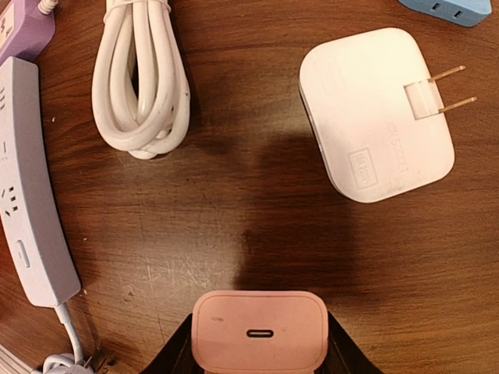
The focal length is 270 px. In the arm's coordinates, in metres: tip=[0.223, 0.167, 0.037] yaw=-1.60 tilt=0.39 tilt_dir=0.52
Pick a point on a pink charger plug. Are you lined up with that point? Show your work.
Pink charger plug: at (260, 331)
Where the gripper would land: (257, 326)
Gap right in the picture ≈ 0.005 m
Gap up in the picture ≈ 0.012 m
Picture right, in the arm's axes = (cos(yaw), sin(yaw)) = (cos(-1.60), sin(-1.60)) = (-0.029, -1.000)
Picture up, in the arm's axes = (-sin(yaw), cos(yaw)) = (1.000, -0.029)
Move = gap right · picture right + gap up · picture up = 0.005 · (-0.029, -1.000) + 0.012 · (1.000, -0.029) = (0.012, -0.005) m
Target = tip + move = (0.223, 0.167) + (0.012, -0.005) = (0.235, 0.162) m
Distance to move = √(0.012² + (-0.005)²) = 0.013 m
Lined up (within 0.02 m)? 0.013 < 0.02, so yes
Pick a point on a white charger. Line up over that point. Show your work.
White charger: at (376, 113)
Where the gripper would land: (257, 326)
Gap right in the picture ≈ 0.045 m
Gap up in the picture ≈ 0.081 m
Picture right, in the arm's axes = (cos(yaw), sin(yaw)) = (cos(-1.60), sin(-1.60)) = (-0.029, -1.000)
Picture up, in the arm's axes = (-sin(yaw), cos(yaw)) = (1.000, -0.029)
Move = gap right · picture right + gap up · picture up = 0.045 · (-0.029, -1.000) + 0.081 · (1.000, -0.029) = (0.080, -0.047) m
Target = tip + move = (0.223, 0.167) + (0.080, -0.047) = (0.303, 0.120) m
Distance to move = √(0.080² + (-0.047)²) = 0.093 m
Lined up before moving (within 0.02 m)? 0.093 ≥ 0.02, so no
